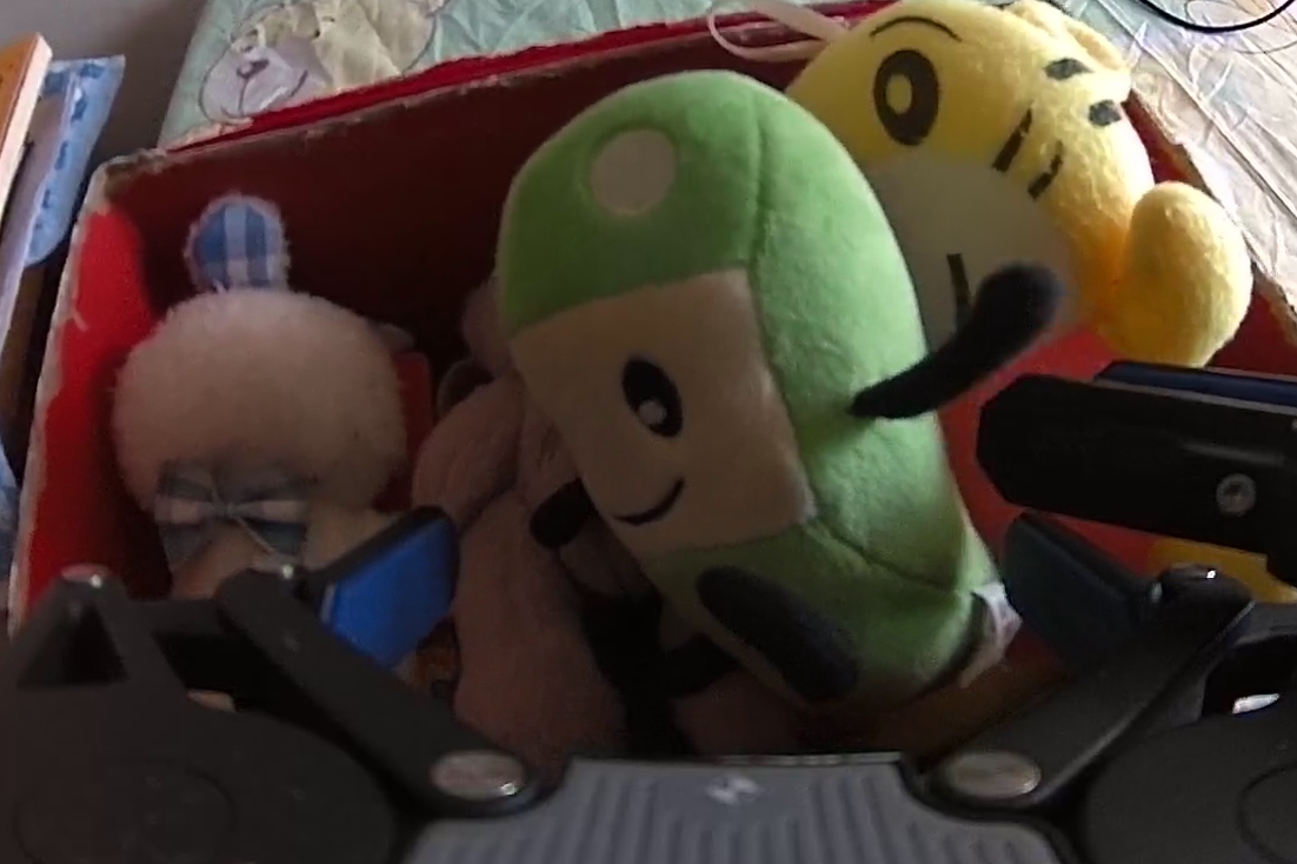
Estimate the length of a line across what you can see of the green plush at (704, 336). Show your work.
Actual size ~ 10.7 cm
Endpoints: (510, 192), (981, 542)
Size in the image = sqrt((981 - 510)**2 + (542 - 192)**2) = 587 px
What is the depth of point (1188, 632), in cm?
8.0
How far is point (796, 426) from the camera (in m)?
0.14
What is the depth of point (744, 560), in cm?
14.3
